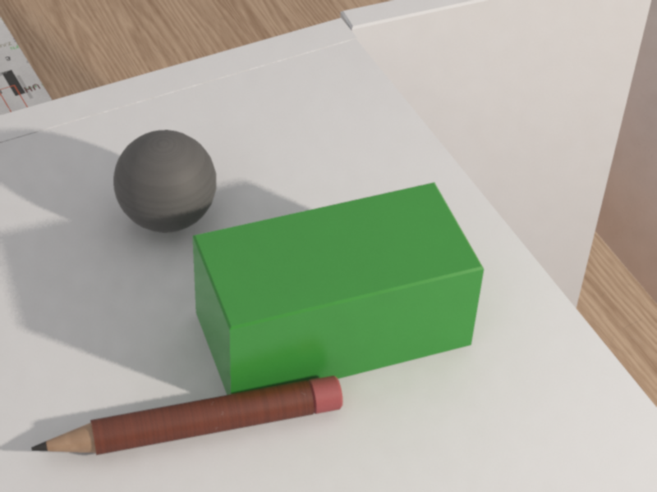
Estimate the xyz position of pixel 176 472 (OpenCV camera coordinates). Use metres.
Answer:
(-0.052, 0.077, 0.495)

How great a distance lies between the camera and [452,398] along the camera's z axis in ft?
1.71

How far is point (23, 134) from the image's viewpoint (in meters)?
0.61

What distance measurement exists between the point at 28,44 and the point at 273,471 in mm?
889

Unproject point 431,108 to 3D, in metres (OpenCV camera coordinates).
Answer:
(0.051, -0.068, 0.724)

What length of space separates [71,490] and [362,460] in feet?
0.33

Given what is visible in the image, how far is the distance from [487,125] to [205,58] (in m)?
0.17

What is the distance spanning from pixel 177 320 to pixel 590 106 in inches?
12.41

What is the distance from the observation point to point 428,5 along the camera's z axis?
2.231 feet

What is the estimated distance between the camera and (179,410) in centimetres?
49.8

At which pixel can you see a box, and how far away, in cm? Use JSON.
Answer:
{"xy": [336, 289], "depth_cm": 49.7}

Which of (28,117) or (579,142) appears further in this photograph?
(579,142)

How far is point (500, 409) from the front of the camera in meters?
0.52

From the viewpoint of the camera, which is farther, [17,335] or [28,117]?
[28,117]

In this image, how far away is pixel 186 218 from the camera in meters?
0.55

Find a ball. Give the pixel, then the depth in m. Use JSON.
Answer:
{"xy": [164, 181], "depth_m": 0.544}

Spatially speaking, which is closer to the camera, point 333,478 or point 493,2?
point 333,478

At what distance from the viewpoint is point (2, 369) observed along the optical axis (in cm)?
52.3

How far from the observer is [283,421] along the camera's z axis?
0.51 meters
